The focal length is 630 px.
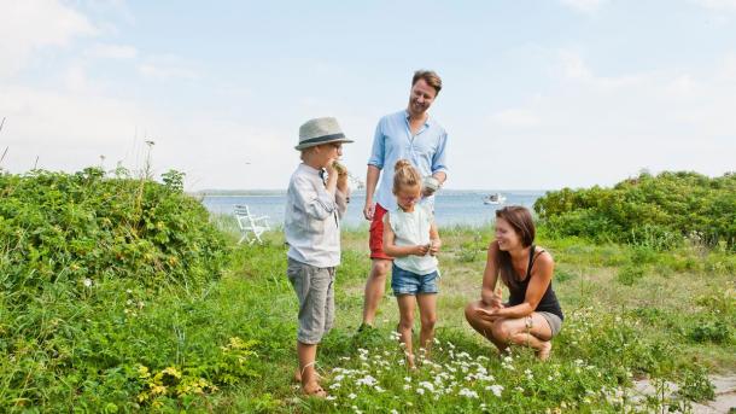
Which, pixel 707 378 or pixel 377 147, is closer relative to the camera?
pixel 707 378

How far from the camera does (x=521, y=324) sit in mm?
4559

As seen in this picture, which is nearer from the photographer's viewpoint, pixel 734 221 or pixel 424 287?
pixel 424 287

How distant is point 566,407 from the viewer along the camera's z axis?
12.1 feet

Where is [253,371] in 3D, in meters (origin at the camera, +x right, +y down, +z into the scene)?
(-0.77, 1.11, 4.24)

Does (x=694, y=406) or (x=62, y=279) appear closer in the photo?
(x=694, y=406)

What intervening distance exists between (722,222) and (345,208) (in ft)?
35.0

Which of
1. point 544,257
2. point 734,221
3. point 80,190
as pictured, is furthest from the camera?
point 734,221

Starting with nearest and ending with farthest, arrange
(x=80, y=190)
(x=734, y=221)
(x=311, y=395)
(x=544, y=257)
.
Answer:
(x=311, y=395) < (x=544, y=257) < (x=80, y=190) < (x=734, y=221)

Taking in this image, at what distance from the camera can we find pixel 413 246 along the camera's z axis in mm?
4355

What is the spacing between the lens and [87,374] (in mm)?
3977

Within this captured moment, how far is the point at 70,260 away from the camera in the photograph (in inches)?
225

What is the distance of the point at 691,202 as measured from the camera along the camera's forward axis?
43.3ft

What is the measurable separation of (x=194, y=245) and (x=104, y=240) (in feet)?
4.26

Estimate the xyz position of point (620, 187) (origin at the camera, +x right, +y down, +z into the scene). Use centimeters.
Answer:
(623, -48, 1548)

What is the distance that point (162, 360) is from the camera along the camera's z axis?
4.08m

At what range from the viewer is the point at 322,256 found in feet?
12.5

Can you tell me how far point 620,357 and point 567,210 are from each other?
37.0 feet

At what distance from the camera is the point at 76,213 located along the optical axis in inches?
237

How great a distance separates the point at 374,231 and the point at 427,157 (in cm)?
75

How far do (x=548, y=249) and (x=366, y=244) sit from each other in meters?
3.80

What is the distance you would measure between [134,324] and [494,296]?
266 centimetres

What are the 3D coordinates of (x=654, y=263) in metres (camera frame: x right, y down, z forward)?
(4.45, 0.88, 9.74)
